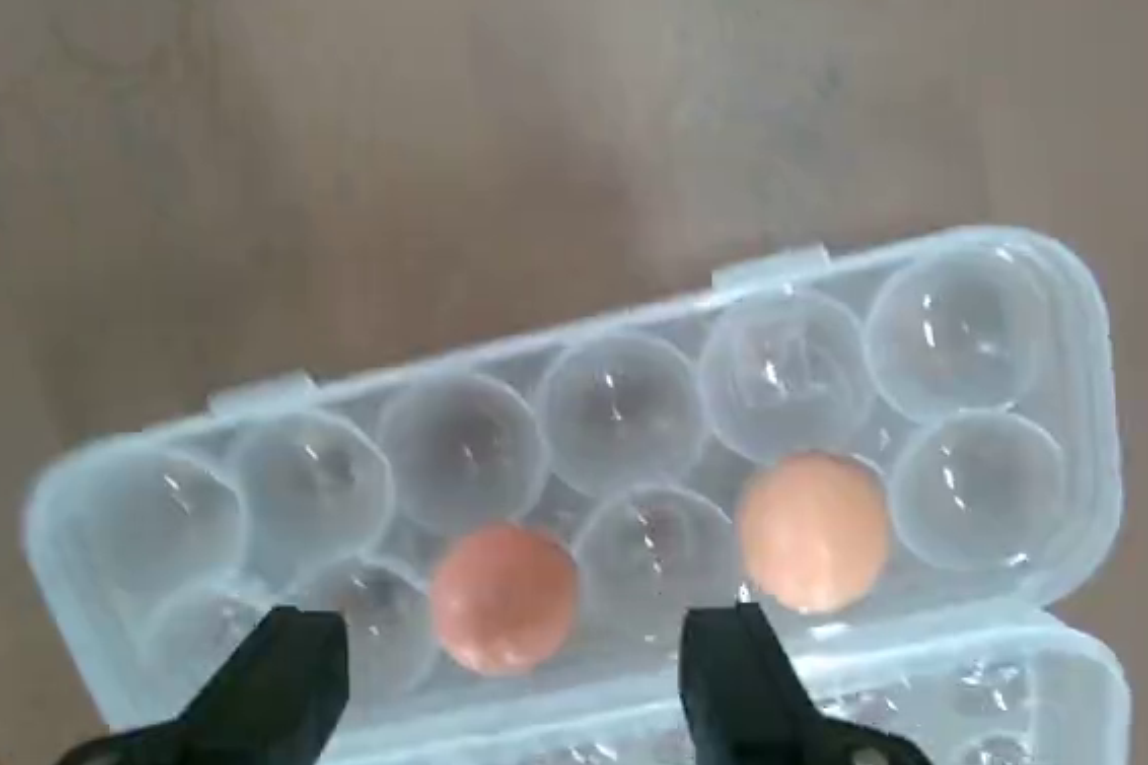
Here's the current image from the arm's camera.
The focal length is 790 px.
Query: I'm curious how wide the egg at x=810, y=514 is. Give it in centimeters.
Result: 4.0 centimeters
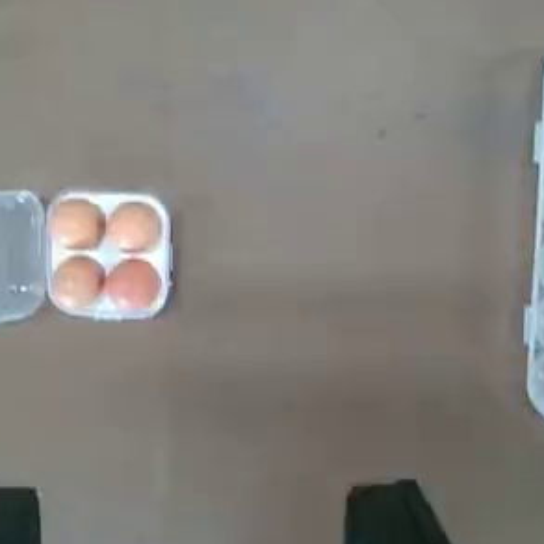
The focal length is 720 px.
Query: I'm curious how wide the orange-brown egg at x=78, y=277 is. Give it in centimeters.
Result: 4.5 centimeters
